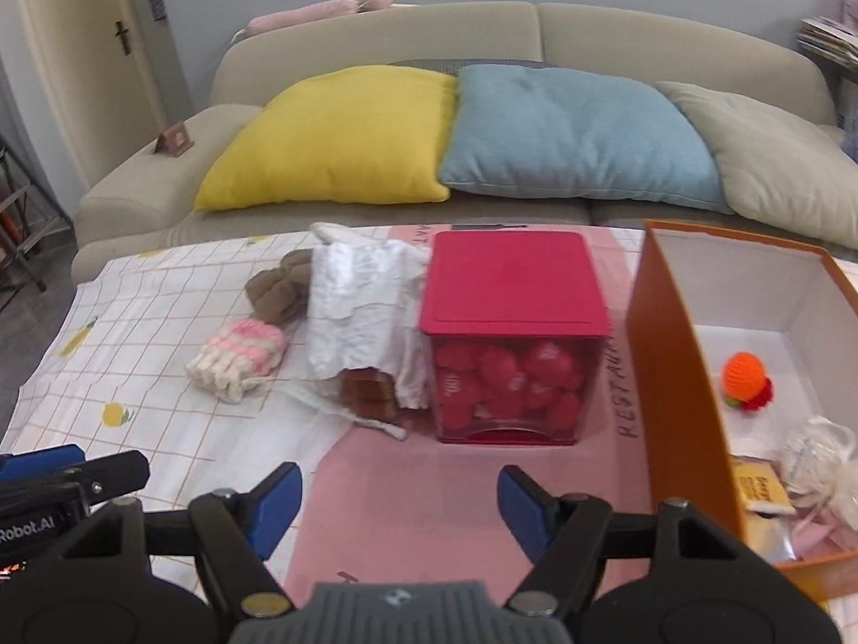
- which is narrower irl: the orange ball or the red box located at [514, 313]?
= orange ball
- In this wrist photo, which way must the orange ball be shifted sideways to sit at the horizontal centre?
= left
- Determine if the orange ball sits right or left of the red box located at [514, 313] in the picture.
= right
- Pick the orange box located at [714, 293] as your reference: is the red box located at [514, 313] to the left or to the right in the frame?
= left
